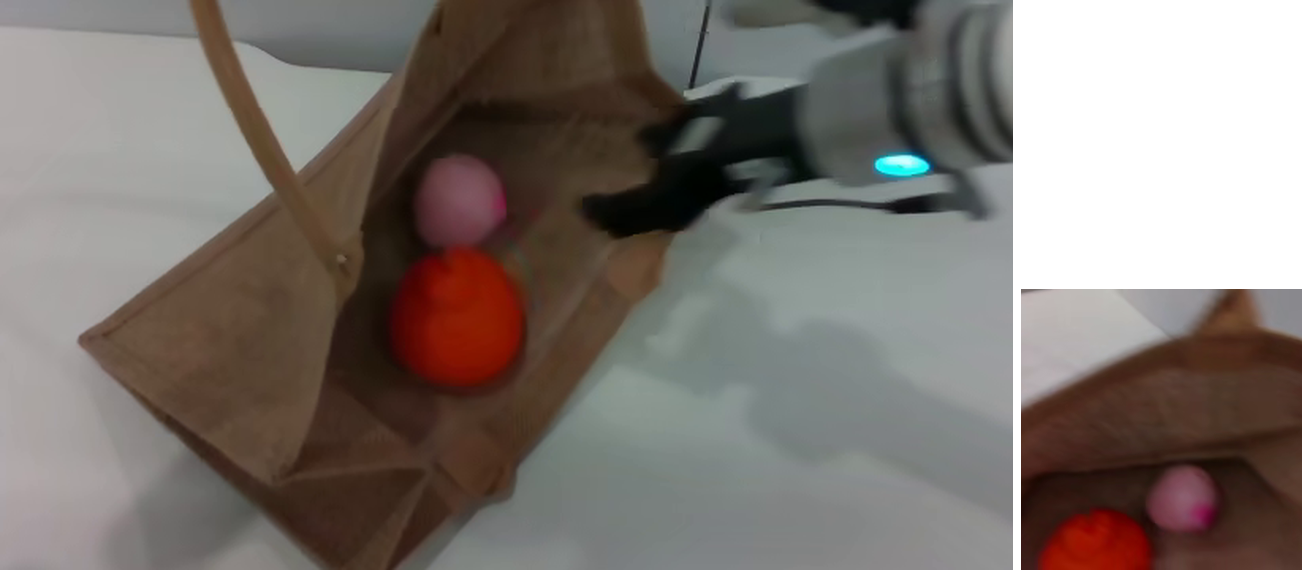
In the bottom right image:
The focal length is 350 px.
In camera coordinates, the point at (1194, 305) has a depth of 50.1 cm.
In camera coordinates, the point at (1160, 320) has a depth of 59.7 cm.
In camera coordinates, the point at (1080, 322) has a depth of 60.4 cm.
